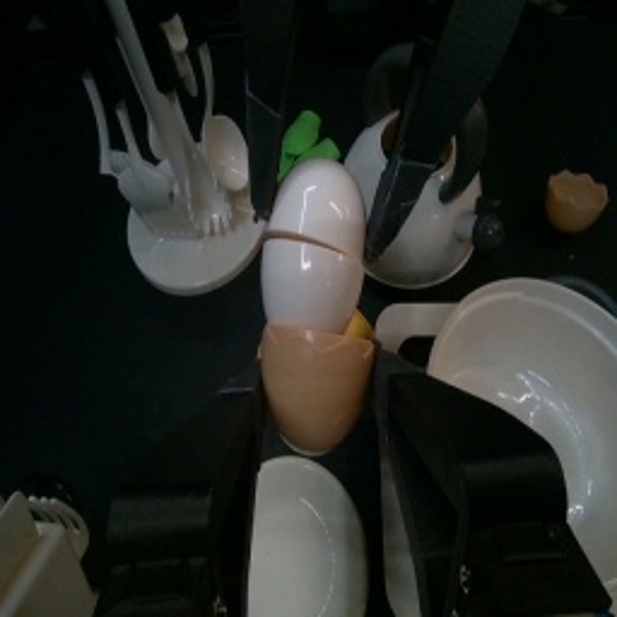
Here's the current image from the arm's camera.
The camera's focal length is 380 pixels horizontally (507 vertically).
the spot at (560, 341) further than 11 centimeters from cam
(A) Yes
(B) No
A
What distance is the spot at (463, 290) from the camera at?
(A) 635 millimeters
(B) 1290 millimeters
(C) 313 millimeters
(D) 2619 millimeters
C
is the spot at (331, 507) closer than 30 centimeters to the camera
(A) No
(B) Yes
B
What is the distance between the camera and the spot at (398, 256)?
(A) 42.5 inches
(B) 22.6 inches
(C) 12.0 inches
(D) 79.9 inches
C
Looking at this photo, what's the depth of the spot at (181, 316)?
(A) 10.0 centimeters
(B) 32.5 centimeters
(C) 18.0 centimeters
B
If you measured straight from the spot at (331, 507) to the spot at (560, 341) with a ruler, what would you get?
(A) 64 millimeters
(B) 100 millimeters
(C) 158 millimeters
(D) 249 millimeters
C
